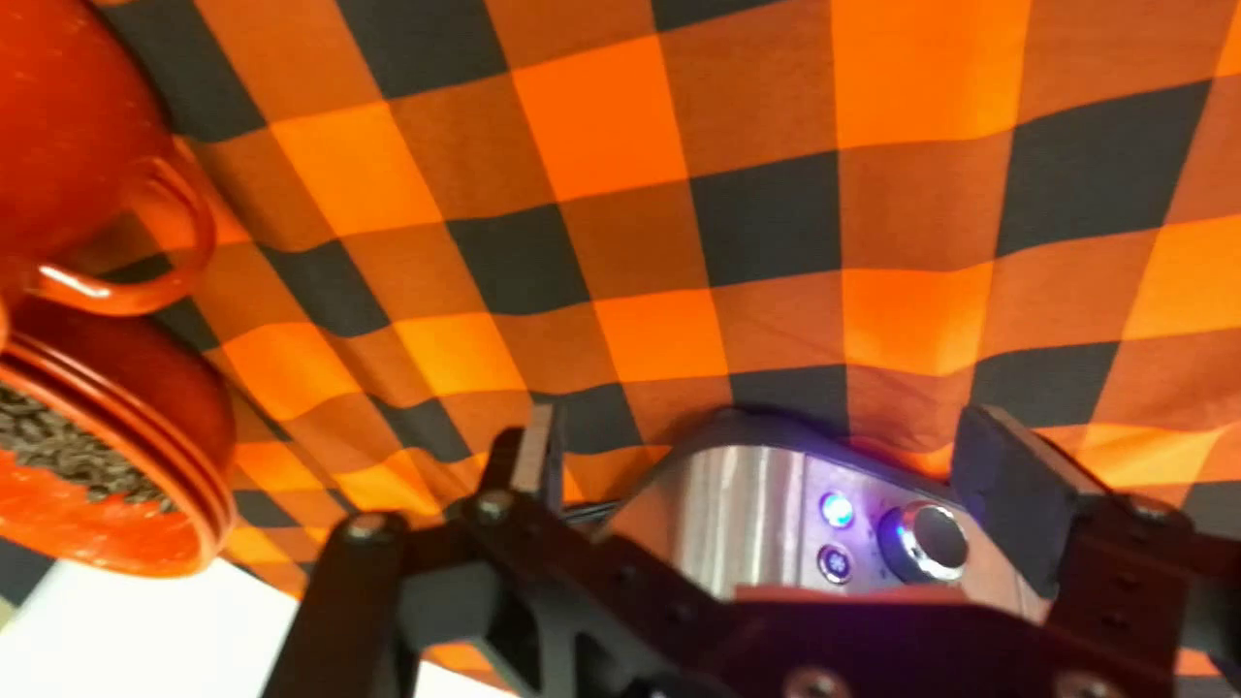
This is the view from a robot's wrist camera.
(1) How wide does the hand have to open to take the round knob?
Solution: 2.8 centimeters
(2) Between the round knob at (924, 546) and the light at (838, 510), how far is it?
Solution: 2.7 centimeters
